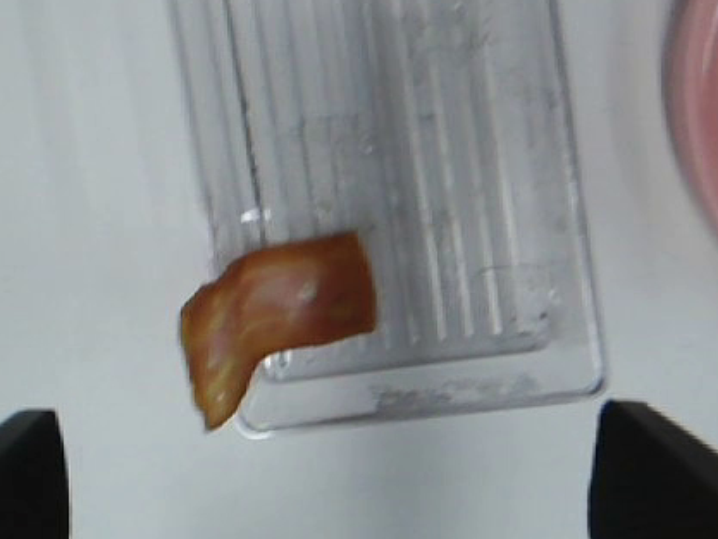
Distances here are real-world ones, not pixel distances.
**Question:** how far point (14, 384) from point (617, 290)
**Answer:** 24.7 centimetres

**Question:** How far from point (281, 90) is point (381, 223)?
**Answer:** 6.7 centimetres

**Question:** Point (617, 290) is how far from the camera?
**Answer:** 35.1 centimetres

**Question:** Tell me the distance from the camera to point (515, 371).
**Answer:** 35.2 centimetres

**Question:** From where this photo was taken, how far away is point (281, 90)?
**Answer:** 33.6 centimetres

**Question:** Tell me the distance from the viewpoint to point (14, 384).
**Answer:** 34.2 centimetres

